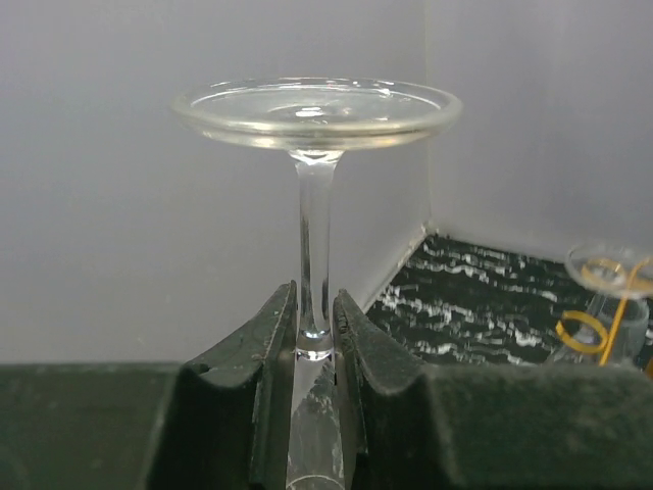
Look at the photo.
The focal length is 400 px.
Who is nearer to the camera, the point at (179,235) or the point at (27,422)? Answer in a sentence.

That's the point at (27,422).

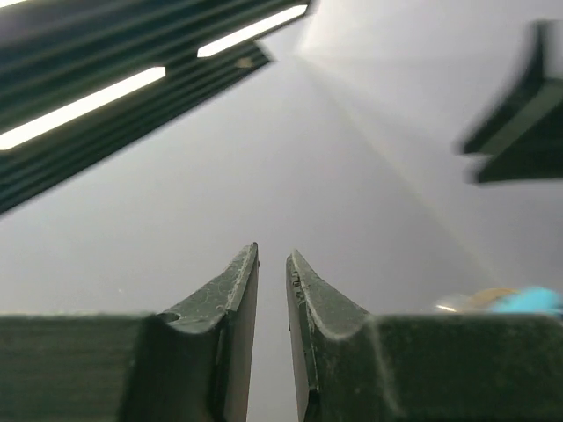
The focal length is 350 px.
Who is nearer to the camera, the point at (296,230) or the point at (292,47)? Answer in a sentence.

That's the point at (296,230).

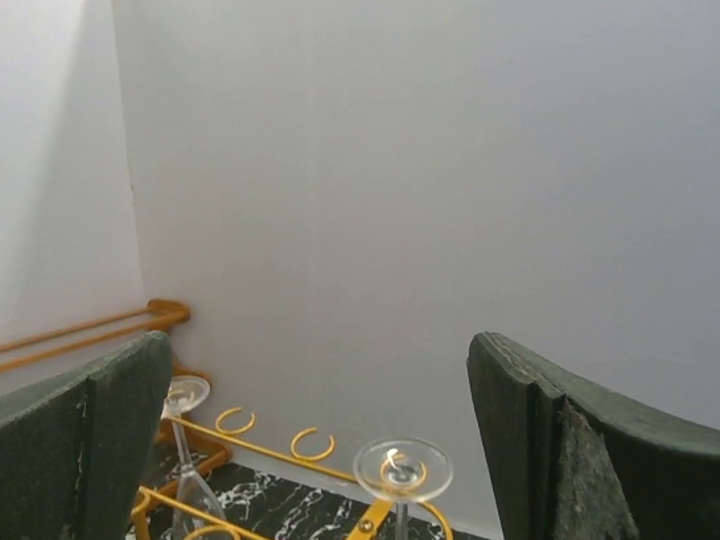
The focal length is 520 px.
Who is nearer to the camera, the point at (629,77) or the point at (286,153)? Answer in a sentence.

That's the point at (629,77).

